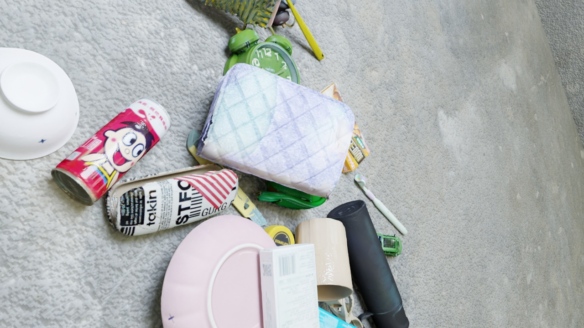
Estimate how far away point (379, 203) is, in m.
0.83
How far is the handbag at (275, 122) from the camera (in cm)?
56.9
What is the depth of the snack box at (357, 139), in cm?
77.6
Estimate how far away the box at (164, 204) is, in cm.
51.7
